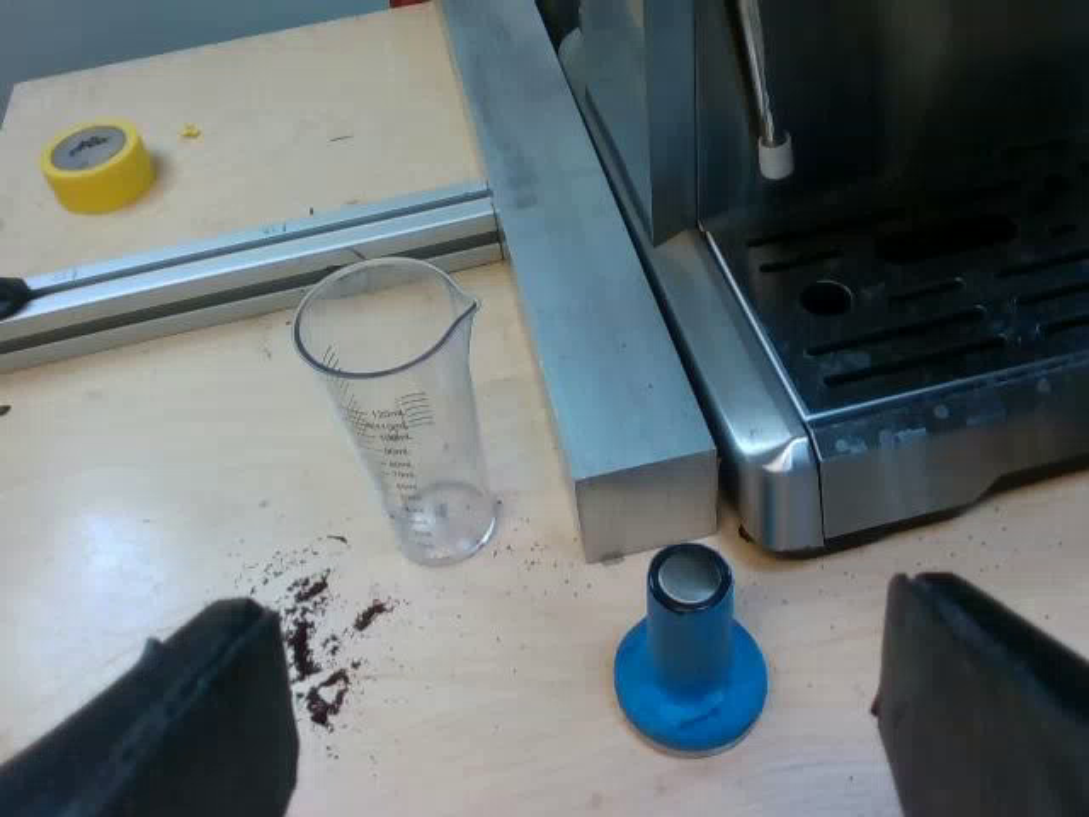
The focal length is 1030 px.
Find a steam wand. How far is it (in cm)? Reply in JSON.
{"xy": [766, 104], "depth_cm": 37.9}
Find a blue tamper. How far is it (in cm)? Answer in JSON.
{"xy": [691, 656], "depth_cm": 31.3}
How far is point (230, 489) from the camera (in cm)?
43.6
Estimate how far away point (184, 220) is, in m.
0.562
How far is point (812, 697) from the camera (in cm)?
34.7
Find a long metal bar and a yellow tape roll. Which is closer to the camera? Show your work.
Long metal bar: at (569, 256), depth ≈ 42.9 cm
Yellow tape roll: at (101, 167), depth ≈ 56.3 cm
Comparison: 42.9 < 56.3
Answer: long metal bar
